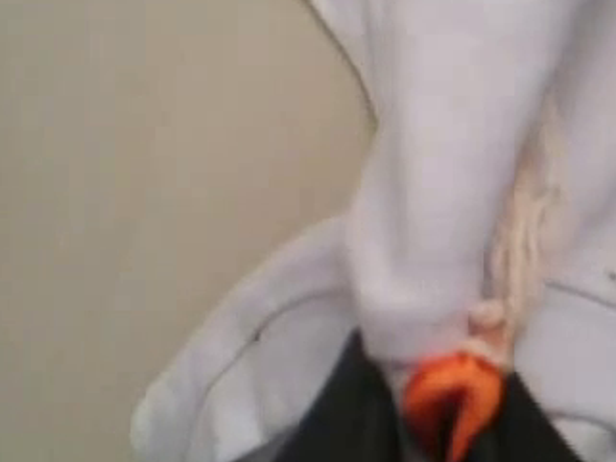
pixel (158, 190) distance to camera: 0.398 m
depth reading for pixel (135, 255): 0.410 m
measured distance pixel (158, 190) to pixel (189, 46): 0.061 m
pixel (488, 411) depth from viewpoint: 0.094 m
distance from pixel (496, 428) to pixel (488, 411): 0.003 m
